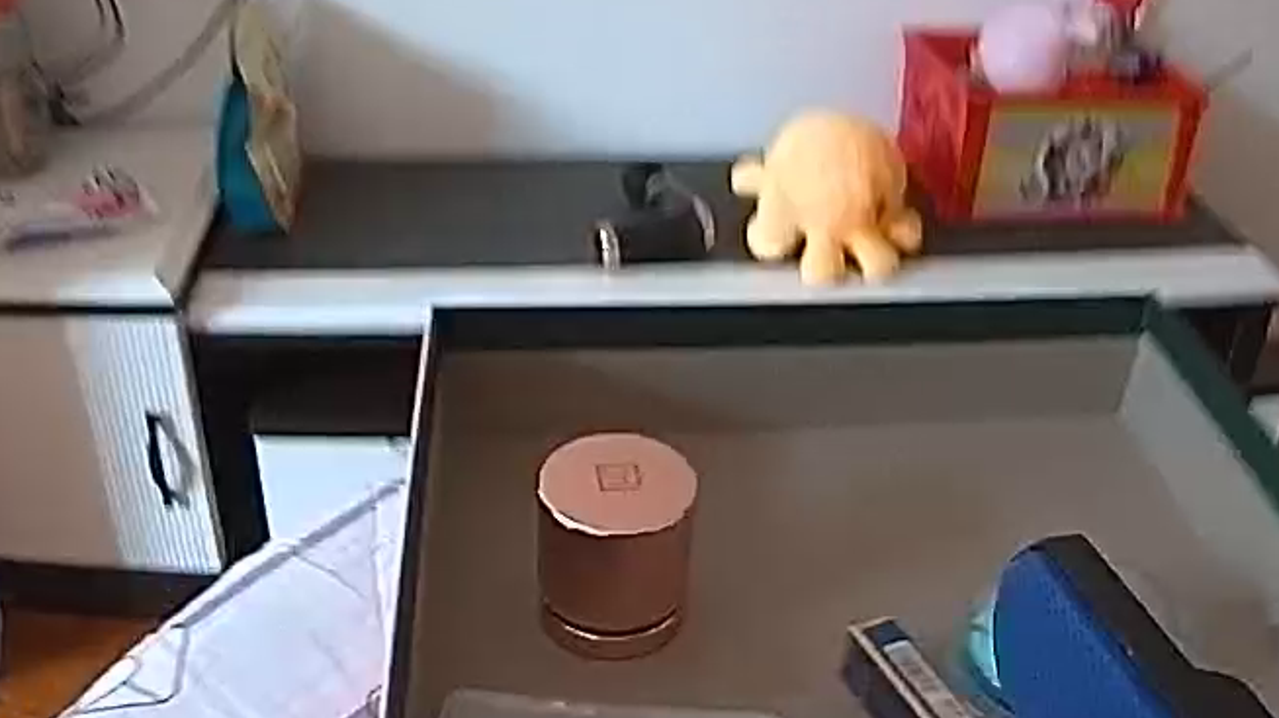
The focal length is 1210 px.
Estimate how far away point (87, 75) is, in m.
1.398
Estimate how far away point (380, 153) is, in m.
1.473
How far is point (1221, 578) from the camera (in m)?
0.341
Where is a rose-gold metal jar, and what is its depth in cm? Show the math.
Location: (617, 495)
Edges: (617, 433), (617, 658)
Span in pixels = 658 - 433 = 225 px
Real span ~ 6.8 cm
Distance = focal length * real span / span in pixels = 1210 * 6.8 / 225 = 36.6 cm
